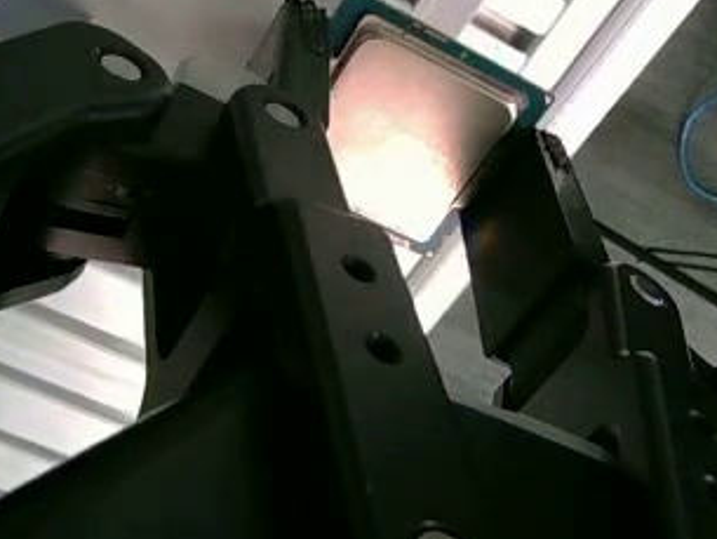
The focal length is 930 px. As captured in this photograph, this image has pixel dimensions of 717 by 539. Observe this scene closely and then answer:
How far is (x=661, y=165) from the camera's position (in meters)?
1.340

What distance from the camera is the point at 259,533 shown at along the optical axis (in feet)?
0.227

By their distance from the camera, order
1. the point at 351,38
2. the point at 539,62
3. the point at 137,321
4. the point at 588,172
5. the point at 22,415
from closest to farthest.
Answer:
the point at 351,38 < the point at 539,62 < the point at 137,321 < the point at 22,415 < the point at 588,172

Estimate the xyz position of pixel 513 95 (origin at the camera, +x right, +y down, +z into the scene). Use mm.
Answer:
(25, -28, 146)

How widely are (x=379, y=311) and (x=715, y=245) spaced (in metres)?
1.448

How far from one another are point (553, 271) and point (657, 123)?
4.092ft

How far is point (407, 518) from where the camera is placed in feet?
0.220

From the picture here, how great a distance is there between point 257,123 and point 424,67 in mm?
46

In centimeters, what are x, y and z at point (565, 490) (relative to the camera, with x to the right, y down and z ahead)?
(1.8, 1.9, 8.5)

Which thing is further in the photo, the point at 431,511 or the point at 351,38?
the point at 351,38

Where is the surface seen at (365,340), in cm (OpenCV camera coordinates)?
(0.1, 0.6, 8.1)

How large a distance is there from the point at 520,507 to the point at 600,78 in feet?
0.861

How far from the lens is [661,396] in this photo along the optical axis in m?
0.096

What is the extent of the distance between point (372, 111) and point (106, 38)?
0.164 ft

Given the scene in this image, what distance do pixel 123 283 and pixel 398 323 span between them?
0.308m

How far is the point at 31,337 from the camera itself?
0.396 m

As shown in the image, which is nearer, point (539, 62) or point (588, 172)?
point (539, 62)

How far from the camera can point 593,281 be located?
4.90 inches

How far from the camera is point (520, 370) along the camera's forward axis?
129mm

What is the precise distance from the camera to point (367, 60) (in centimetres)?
14.0

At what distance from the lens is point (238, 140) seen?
10.3cm

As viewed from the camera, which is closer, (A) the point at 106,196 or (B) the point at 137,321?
(A) the point at 106,196

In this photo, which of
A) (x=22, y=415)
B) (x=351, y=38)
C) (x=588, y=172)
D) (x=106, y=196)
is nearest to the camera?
(x=106, y=196)
